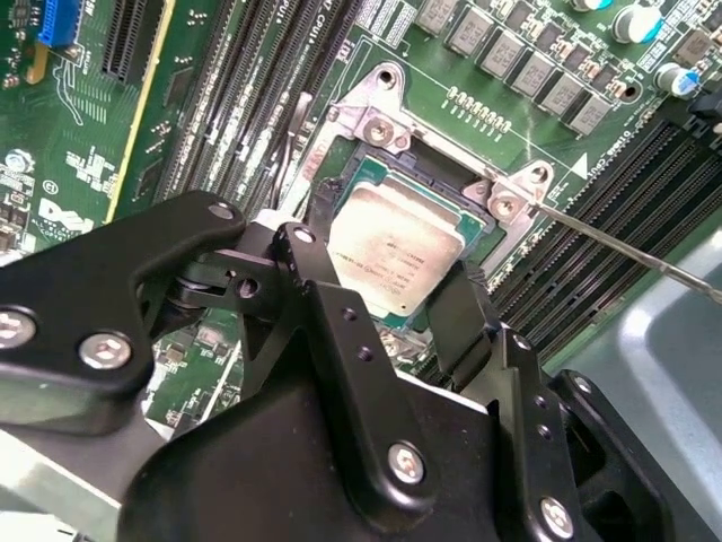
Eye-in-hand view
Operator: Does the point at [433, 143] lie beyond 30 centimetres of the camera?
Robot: Nope
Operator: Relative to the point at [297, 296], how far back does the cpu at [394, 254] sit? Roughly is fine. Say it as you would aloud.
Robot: Five centimetres
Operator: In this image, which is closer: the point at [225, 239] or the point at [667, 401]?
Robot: The point at [225, 239]
